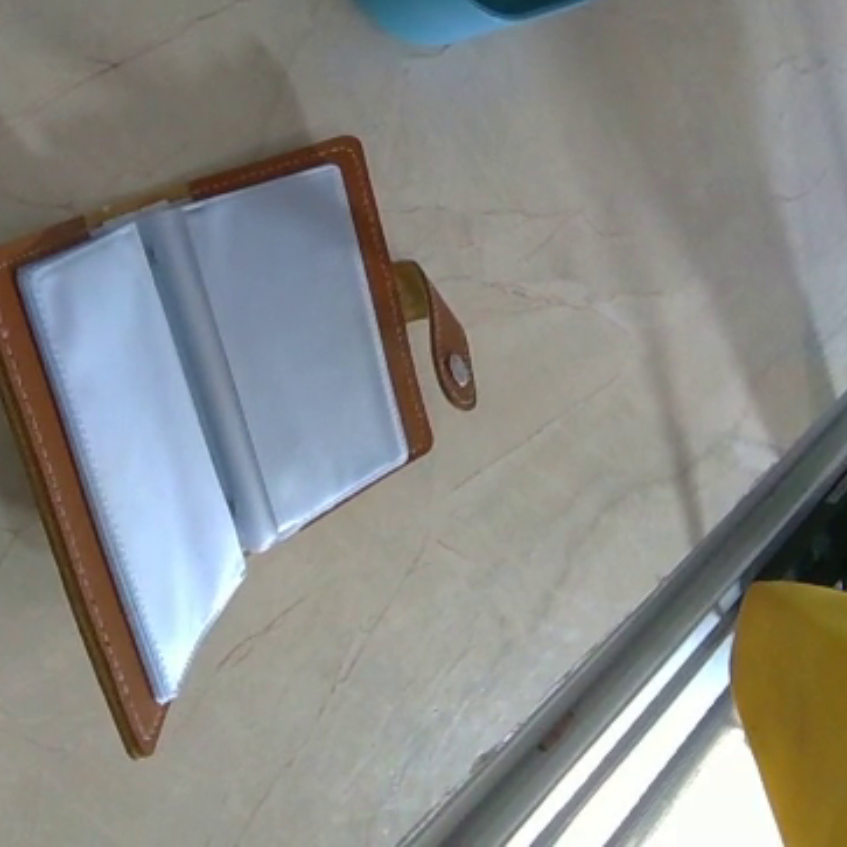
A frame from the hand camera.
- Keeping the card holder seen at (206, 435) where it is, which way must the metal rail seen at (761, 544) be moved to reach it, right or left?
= left
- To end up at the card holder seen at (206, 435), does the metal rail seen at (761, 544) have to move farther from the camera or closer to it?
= closer
